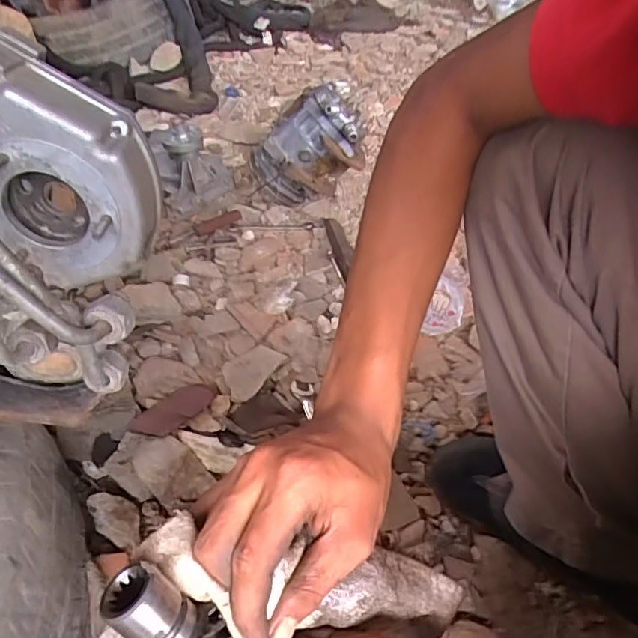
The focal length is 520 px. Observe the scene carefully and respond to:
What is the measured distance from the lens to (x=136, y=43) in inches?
50.76

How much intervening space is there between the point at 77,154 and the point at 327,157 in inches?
22.46

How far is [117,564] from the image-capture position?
0.504m

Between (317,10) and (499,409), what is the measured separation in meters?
1.790

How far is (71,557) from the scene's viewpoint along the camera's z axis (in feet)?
1.471

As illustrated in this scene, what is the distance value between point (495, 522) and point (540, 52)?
0.466m

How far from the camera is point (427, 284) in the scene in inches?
13.36

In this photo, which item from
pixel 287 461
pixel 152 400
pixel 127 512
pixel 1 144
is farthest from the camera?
pixel 152 400

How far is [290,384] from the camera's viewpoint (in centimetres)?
67.8

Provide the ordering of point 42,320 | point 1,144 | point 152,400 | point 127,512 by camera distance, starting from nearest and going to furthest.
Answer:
point 42,320 < point 1,144 < point 127,512 < point 152,400

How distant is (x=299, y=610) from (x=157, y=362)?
49.8cm

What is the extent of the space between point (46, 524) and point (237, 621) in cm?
26.6

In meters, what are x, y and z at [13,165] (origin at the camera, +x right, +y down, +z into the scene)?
(-0.239, -0.120, 0.404)

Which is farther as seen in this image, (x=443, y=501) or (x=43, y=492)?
(x=443, y=501)

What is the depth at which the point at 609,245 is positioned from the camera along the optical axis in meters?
0.310

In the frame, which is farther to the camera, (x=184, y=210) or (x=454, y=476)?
(x=184, y=210)

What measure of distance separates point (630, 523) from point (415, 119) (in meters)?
0.357

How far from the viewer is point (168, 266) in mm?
780

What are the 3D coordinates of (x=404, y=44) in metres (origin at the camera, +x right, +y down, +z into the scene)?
(0.269, -0.860, 1.621)

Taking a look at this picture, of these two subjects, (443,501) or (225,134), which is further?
(225,134)

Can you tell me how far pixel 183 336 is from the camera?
0.727 meters

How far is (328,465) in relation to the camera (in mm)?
258

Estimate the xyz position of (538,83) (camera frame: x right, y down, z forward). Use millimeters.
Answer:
(119, -128, 282)
